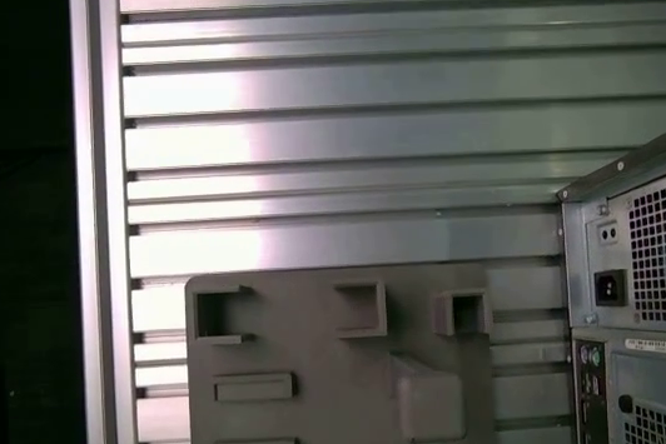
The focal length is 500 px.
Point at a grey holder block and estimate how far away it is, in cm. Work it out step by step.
Pixel: (428, 394)
Opposite edges: (399, 399), (462, 394)
Span in pixels = sqrt((462 - 399)^2 + (399 - 394)^2) = 63 px
Real span ≈ 2.8 cm
Distance from the camera = focal length * real span / span in pixels = 500 * 2.8 / 63 = 22.2 cm
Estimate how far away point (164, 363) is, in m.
0.361
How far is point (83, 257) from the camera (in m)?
0.360
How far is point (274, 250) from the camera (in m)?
0.365
